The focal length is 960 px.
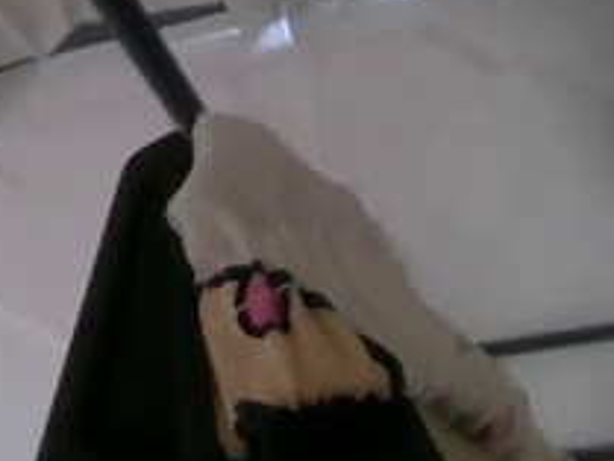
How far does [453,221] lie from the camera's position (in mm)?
1353

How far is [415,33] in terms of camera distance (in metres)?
1.473

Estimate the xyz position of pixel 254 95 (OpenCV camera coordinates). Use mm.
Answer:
(-86, -211, 1494)

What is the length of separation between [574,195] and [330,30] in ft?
1.447

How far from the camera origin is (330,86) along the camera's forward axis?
1474mm

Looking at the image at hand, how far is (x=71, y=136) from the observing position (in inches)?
60.97

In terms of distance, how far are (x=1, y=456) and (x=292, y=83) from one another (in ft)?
2.353

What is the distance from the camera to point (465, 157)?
54.53 inches

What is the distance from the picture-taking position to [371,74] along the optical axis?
4.799 feet

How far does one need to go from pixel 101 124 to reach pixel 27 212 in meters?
0.191

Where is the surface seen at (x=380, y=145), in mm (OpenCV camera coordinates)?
(100, -123, 1421)

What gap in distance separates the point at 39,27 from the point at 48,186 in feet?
0.916

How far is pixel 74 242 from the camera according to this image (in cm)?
147.1

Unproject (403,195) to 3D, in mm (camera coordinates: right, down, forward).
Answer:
(128, -50, 1384)

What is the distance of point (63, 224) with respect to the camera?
1492mm

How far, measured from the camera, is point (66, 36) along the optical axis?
157.9 centimetres
